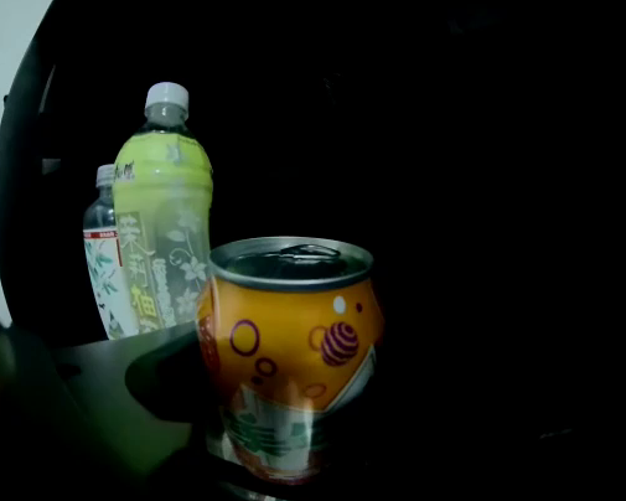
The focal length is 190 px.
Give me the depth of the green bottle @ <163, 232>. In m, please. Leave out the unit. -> 0.075
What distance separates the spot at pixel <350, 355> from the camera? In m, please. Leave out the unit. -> 0.086
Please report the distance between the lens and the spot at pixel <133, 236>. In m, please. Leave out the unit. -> 0.069
